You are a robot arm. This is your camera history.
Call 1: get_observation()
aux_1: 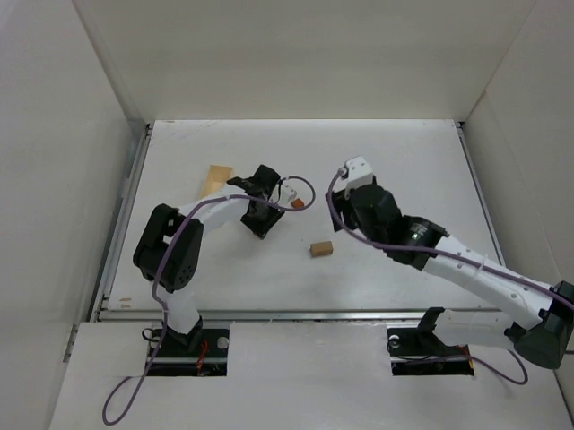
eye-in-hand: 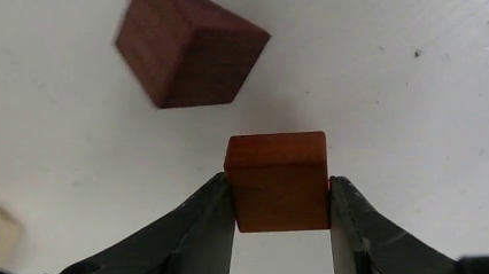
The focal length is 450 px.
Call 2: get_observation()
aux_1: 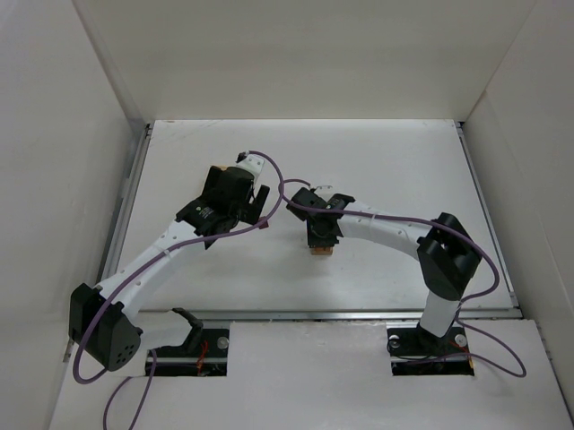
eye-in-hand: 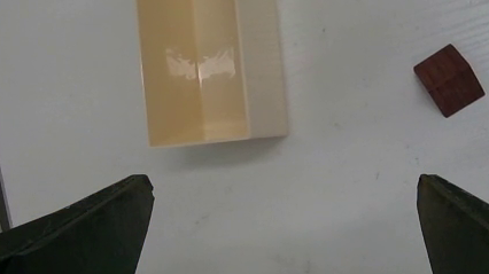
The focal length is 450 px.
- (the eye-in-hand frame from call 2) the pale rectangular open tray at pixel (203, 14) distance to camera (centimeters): 35.1
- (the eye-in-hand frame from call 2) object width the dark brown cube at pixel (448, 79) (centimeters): 2.9
